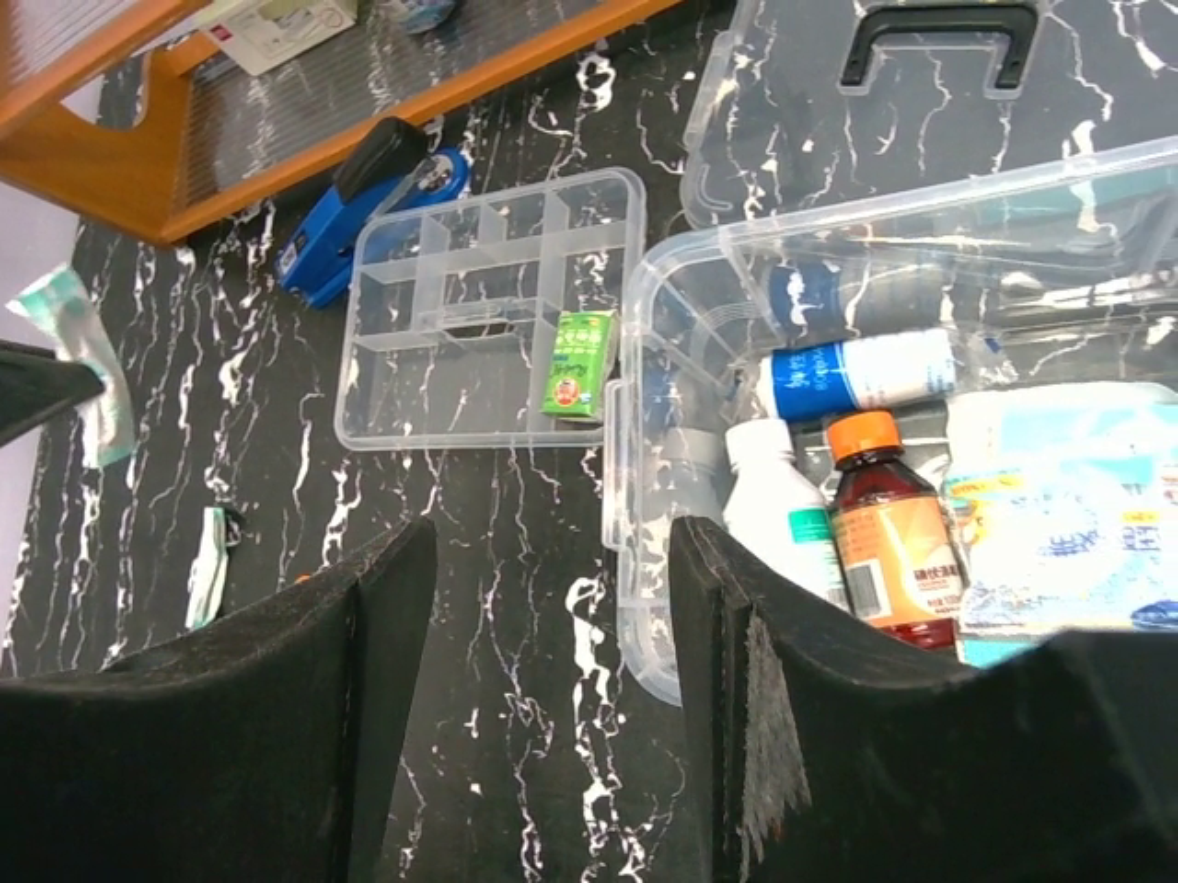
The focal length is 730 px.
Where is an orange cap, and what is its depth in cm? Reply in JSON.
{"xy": [869, 431], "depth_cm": 30.6}
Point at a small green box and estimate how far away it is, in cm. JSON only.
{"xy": [586, 335], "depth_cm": 38.8}
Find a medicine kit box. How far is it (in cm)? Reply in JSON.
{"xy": [260, 35], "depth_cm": 56.4}
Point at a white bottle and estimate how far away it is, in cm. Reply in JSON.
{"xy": [775, 514], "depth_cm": 30.9}
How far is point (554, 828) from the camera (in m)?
0.374
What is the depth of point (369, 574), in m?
0.105
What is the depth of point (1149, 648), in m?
0.034
